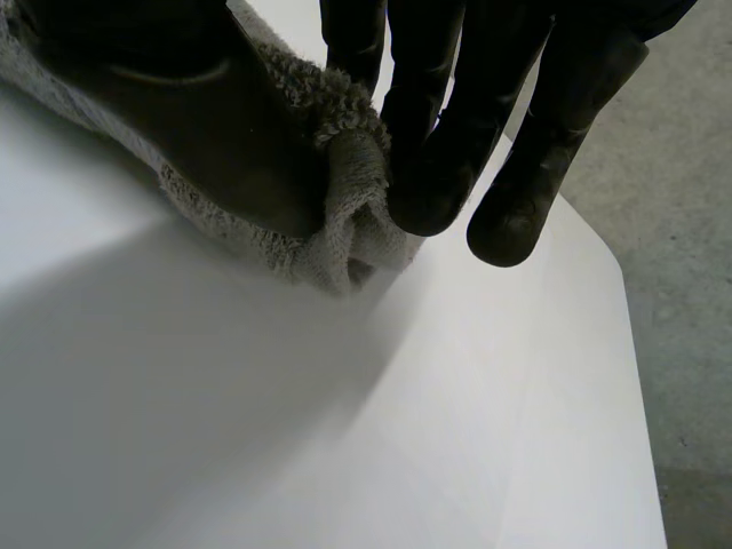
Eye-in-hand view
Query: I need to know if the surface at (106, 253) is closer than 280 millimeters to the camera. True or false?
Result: true
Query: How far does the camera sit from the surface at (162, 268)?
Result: 144 millimeters
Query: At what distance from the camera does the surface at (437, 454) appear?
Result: 181 millimeters
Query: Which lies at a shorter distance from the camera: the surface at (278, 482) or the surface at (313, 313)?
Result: the surface at (278, 482)
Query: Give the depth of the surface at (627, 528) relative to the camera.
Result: 254 millimeters
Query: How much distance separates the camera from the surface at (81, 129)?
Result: 154 millimeters
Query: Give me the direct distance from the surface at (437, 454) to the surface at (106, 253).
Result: 141 millimeters
